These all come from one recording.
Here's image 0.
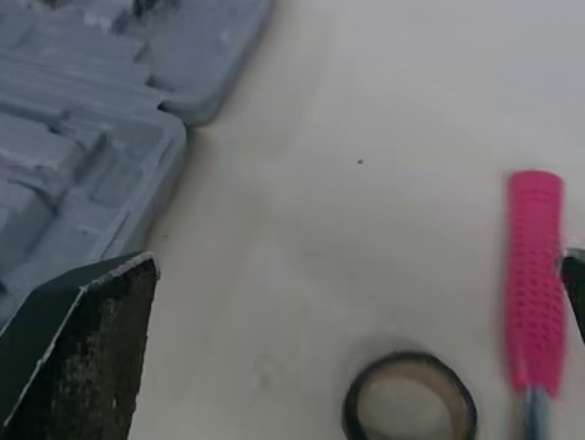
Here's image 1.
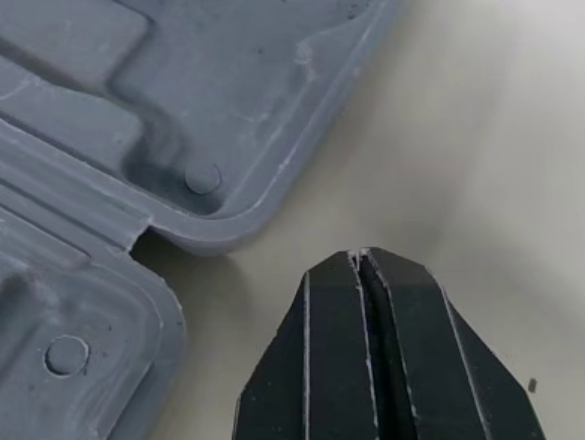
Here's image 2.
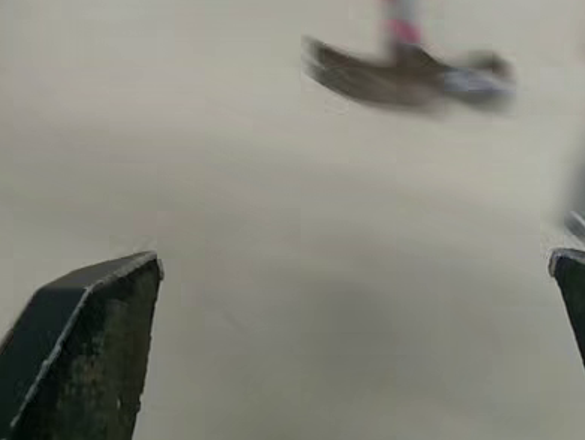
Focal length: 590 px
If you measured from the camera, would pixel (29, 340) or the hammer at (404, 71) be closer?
pixel (29, 340)
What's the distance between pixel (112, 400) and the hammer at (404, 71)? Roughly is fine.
roughly 181 millimeters
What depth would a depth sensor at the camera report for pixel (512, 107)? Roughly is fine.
roughly 212 millimeters
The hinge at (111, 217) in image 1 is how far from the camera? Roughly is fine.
roughly 108 millimeters
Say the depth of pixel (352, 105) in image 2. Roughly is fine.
roughly 217 millimeters
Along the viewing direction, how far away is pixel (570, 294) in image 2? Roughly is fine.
roughly 97 millimeters
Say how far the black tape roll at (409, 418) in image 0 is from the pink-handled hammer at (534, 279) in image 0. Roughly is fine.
roughly 72 millimeters
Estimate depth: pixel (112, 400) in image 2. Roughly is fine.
roughly 76 millimeters
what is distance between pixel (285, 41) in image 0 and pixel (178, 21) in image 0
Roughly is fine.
roughly 55 millimeters
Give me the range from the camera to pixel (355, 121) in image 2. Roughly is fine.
roughly 211 millimeters
